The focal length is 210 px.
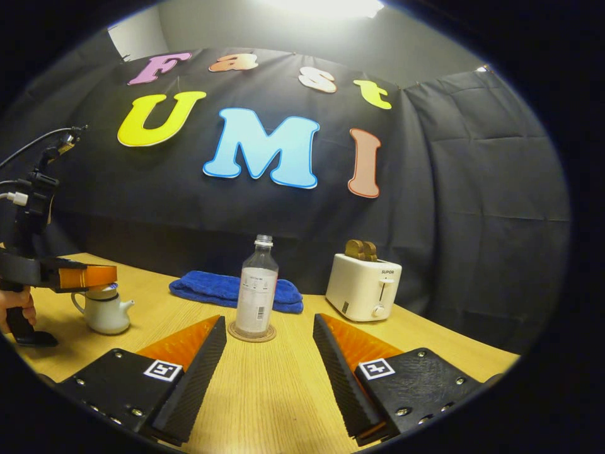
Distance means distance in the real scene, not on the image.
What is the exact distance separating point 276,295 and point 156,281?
13.44 inches

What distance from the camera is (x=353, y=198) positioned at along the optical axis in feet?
2.24

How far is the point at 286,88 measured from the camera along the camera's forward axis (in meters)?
0.65

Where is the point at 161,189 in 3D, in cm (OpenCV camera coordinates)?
(-42.2, -13.5, 48.8)

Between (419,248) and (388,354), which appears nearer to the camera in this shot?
(388,354)

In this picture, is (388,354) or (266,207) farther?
(266,207)

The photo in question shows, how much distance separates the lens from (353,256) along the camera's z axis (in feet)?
1.68

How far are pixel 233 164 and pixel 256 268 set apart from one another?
412 mm

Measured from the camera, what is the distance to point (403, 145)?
764 millimetres

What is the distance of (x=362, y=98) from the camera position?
75.0 centimetres

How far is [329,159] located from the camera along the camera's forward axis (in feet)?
2.16

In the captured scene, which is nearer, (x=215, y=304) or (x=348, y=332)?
(x=348, y=332)

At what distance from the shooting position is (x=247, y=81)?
60.5 cm

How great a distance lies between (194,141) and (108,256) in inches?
21.64

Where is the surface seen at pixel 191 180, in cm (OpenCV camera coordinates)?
(-32.5, -16.3, 51.6)

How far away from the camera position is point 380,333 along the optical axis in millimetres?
353

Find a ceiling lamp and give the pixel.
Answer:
(327, 6)

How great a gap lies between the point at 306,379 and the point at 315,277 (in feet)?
1.47
